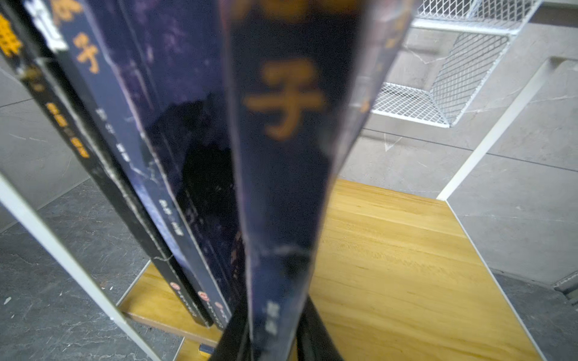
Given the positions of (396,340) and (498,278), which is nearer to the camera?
(396,340)

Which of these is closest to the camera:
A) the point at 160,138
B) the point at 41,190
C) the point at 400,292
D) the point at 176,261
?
the point at 160,138

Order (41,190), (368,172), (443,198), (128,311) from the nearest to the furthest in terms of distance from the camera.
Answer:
(128,311) → (443,198) → (368,172) → (41,190)

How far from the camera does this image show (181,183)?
7.1 centimetres

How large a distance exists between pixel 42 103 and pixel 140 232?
0.054 meters

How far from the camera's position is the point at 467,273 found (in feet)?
0.602

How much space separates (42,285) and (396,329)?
0.521 metres

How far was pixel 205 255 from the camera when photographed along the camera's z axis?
0.085 m

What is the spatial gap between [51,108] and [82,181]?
2.070 ft

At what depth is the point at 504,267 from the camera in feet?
1.461

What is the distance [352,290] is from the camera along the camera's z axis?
0.163 metres

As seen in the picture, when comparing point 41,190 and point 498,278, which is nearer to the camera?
point 498,278

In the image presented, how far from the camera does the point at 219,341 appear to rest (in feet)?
0.213

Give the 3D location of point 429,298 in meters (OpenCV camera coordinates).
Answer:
(0.125, 0.089, 0.164)

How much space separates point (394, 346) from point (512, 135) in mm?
383

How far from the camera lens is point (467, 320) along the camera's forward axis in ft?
0.503

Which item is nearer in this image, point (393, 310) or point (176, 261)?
point (176, 261)

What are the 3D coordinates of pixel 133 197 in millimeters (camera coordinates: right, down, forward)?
(-57, 6, 82)

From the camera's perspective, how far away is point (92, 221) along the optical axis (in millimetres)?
442

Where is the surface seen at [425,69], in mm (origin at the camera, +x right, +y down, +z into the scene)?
(225, -157, 303)

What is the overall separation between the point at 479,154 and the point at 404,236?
12.0 cm

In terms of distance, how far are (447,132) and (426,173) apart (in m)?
0.077

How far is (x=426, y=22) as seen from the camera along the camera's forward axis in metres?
0.182
